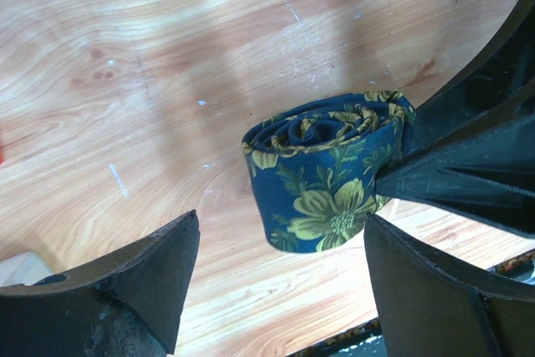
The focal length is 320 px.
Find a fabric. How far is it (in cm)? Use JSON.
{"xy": [319, 149], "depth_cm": 14.7}
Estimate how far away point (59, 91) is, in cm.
17.1
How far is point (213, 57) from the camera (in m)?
0.180
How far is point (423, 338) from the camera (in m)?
0.087
